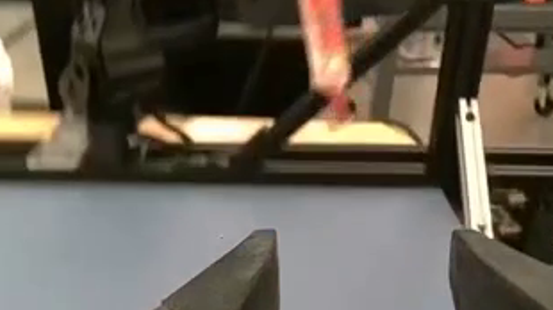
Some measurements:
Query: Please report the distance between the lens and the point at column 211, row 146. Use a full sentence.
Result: The point at column 211, row 146 appears at a camera distance of 66 cm.
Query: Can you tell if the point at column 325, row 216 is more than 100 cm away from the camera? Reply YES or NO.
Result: NO
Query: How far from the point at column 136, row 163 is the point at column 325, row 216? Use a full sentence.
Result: The real-world distance between the point at column 325, row 216 and the point at column 136, row 163 is approximately 21 cm.
